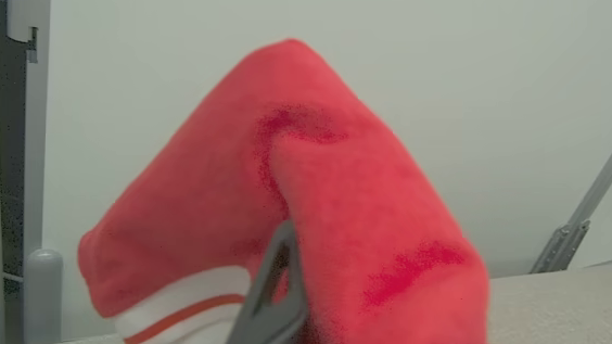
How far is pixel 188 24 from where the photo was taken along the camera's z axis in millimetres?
542

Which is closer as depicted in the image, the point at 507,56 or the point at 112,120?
the point at 112,120

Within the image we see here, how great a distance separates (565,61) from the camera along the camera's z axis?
840mm

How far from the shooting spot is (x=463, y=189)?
0.92 m

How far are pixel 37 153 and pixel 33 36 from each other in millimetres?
123

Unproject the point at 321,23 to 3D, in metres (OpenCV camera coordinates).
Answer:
(0.017, -0.167, 0.609)

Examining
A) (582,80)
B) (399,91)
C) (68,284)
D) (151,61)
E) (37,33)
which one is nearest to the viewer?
(37,33)

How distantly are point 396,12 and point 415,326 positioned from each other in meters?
0.62

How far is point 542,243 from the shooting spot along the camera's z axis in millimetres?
1169

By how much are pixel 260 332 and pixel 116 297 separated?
0.297ft

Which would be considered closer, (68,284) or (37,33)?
(37,33)

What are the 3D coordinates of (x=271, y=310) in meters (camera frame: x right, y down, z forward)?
(-0.005, 0.020, 0.076)

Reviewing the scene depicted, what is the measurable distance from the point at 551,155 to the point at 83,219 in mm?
809

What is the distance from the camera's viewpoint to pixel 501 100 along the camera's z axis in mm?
825

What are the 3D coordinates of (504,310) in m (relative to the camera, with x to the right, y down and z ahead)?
(0.203, 0.143, 0.532)

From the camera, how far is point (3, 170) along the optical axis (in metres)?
0.54

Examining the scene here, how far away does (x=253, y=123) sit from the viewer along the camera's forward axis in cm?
9.9

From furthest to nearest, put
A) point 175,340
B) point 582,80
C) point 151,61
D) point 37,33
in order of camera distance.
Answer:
point 582,80 → point 151,61 → point 37,33 → point 175,340

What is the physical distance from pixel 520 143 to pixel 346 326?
3.014 ft

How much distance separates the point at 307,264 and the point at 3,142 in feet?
1.78

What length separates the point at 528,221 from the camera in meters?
1.08

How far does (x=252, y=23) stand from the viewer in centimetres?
57.3

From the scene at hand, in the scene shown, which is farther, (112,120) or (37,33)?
(112,120)
